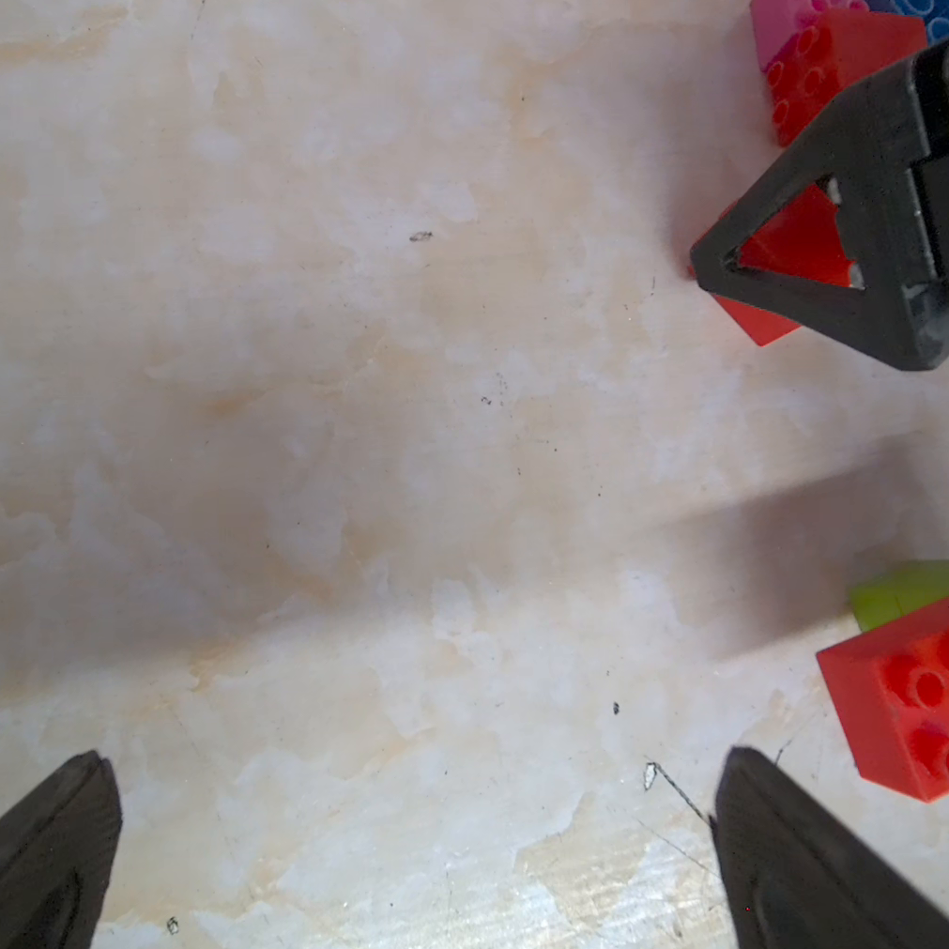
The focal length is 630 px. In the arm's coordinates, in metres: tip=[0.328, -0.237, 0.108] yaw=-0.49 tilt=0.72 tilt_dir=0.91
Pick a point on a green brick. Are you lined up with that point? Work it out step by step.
Green brick: pixel (915, 583)
Going straight down, the gripper lands at: (360, 696)
Error right in the image: about 0.177 m
Error up in the image: about 0.030 m
Image right, in the arm's axes = (cos(yaw), sin(yaw)) = (cos(-0.49), sin(-0.49)) = (0.882, -0.471)
Image up, in the arm's axes = (-sin(yaw), cos(yaw)) = (0.471, 0.882)
Move = error right * image right + error up * image up = 0.177 * (0.882, -0.471) + 0.030 * (0.471, 0.882) = (0.170, -0.057) m
Target = tip + move = (0.328, -0.237) + (0.170, -0.057) = (0.498, -0.294) m
Distance to move = sqrt(0.170^2 + (-0.057)^2) = 0.179 m
Lined up (within 0.02 m)? 0.179 >= 0.02, so no
